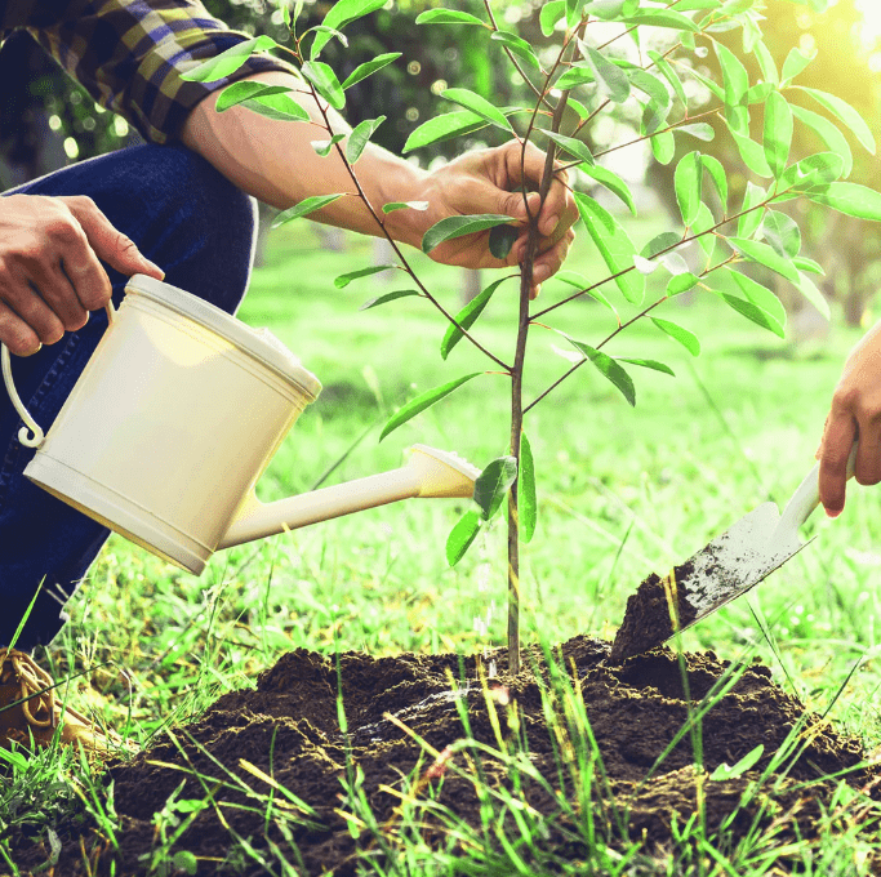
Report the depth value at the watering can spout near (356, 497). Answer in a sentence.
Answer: From the viewpoint of this photo, the watering can spout near (356, 497) is 41 inches away.
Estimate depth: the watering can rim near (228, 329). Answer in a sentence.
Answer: From the lens, the watering can rim near (228, 329) is about 39 inches away.
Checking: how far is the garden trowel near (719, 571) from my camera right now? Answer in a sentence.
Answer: The depth of the garden trowel near (719, 571) is 44 inches.
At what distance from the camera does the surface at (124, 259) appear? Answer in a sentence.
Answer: The distance from the camera to the surface at (124, 259) is 42 inches.
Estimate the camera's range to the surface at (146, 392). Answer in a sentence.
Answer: The distance between the lens and the surface at (146, 392) is 40 inches.
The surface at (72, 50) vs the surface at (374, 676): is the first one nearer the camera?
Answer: No
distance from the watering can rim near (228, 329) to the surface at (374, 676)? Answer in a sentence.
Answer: The distance of the watering can rim near (228, 329) from the surface at (374, 676) is about 12 inches.
